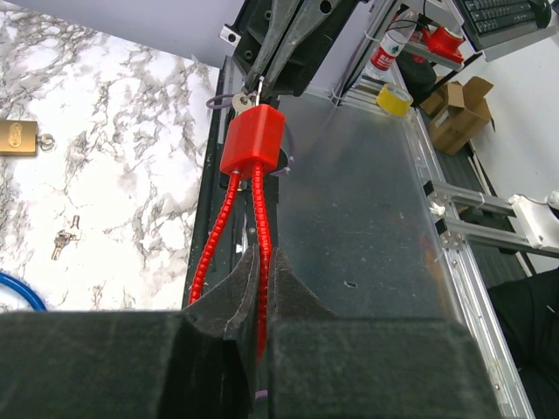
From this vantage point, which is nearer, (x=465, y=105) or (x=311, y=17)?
(x=311, y=17)

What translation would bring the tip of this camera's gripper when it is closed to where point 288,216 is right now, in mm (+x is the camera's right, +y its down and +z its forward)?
(19, -13, 488)

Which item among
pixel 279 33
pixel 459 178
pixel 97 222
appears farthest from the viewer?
pixel 459 178

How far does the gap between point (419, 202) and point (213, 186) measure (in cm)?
48.0

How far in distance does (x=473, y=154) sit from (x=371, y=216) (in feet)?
7.386

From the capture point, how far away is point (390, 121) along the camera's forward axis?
3.106 ft

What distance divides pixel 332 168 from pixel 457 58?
899 millimetres

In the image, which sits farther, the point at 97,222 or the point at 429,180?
the point at 429,180

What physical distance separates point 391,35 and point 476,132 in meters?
1.803

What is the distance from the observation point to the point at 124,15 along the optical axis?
742 millimetres

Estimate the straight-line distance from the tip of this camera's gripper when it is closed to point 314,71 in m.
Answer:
0.175

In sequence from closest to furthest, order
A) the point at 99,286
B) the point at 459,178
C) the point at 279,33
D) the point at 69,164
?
the point at 279,33 → the point at 99,286 → the point at 69,164 → the point at 459,178

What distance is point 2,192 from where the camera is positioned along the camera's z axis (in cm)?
48.1

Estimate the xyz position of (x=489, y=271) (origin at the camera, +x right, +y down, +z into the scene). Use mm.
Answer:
(1185, 327, 1935)

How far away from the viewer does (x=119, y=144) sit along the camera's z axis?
595 mm

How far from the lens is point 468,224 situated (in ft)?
2.558

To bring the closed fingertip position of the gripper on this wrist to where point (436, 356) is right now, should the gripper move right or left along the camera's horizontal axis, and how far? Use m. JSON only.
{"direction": "right", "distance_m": 0.021}

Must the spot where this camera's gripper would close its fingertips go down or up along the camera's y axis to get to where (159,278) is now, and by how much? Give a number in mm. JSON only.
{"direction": "down", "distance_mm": 74}

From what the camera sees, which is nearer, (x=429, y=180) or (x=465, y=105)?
(x=429, y=180)

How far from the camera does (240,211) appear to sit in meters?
0.606

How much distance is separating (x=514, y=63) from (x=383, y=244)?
2354mm

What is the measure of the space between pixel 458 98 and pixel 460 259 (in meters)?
1.976

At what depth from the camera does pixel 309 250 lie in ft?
2.014

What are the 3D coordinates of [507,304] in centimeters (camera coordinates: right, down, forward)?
(52.3, 21.0, 78.6)

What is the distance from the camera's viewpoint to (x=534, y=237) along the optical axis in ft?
2.658

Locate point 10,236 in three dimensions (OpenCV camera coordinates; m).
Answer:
(-0.365, 0.030, 0.454)

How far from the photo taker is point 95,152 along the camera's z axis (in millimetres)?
570
